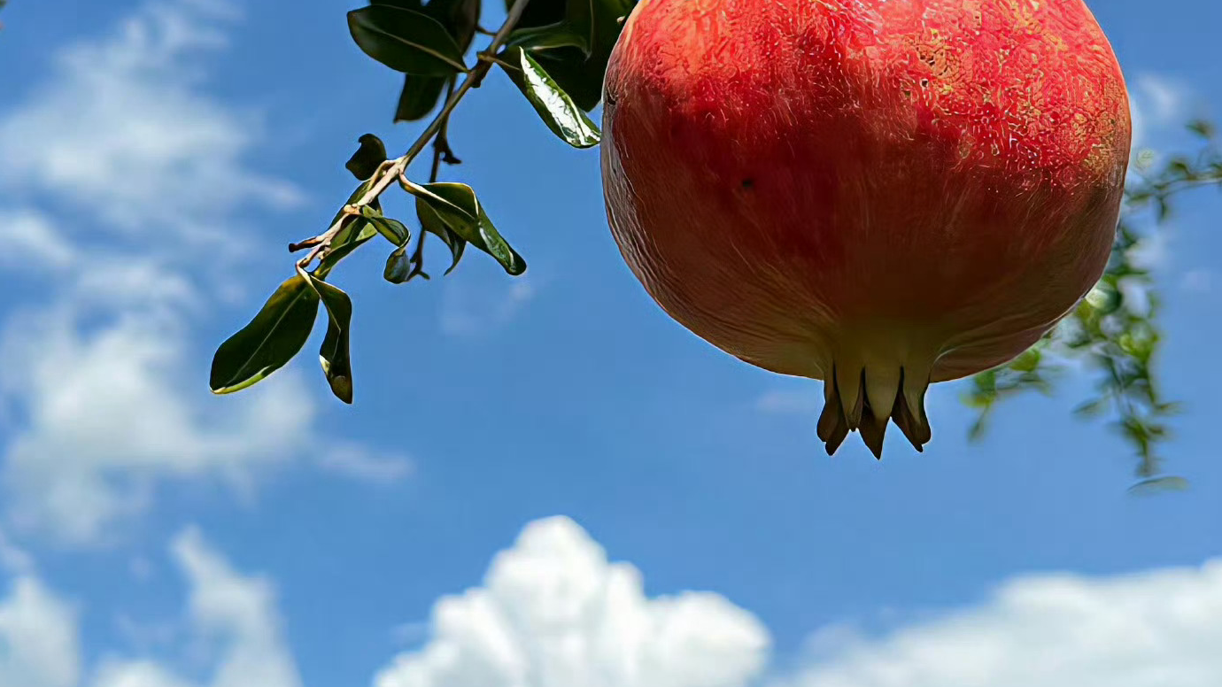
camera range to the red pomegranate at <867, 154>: 387 mm.
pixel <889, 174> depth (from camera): 388 mm.
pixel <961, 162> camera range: 389 mm.
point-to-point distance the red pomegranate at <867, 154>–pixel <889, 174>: 5 mm.
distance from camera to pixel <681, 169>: 402 mm.
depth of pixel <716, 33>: 402 mm.
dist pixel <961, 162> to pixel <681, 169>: 46 mm.
